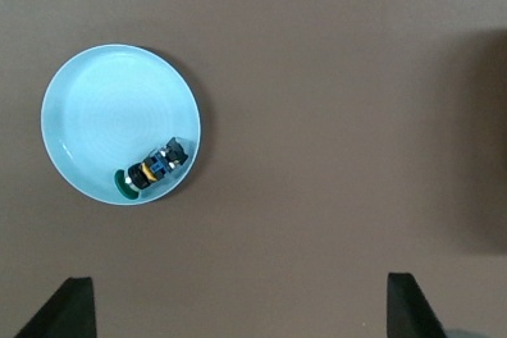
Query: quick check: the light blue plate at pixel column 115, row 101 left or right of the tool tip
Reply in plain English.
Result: With the gripper as reference, the light blue plate at pixel column 115, row 101 sits to the left.
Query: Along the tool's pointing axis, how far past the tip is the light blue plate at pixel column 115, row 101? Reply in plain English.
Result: Counting only the direction the gripper points, the light blue plate at pixel column 115, row 101 is ahead of the jaw tips by 40.7 cm.
